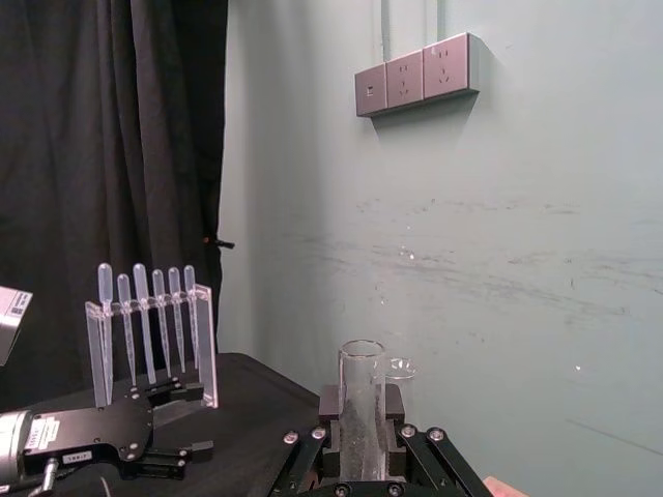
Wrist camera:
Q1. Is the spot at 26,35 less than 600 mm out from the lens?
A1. no

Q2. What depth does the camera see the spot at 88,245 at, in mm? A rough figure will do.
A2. 1029 mm

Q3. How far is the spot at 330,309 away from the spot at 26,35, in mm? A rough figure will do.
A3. 984 mm

